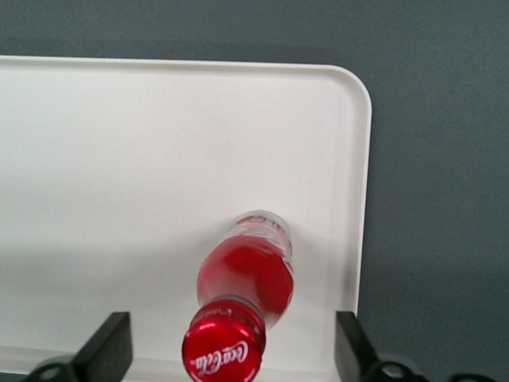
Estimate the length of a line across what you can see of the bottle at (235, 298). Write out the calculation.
Physical span ≈ 4.3 cm
Opposite edges: (197, 281), (278, 319)
Apparent span = √((278 − 197)² + (319 − 281)²) = 89 px
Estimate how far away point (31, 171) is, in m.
0.313
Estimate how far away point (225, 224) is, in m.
0.309
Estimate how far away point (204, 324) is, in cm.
12.7
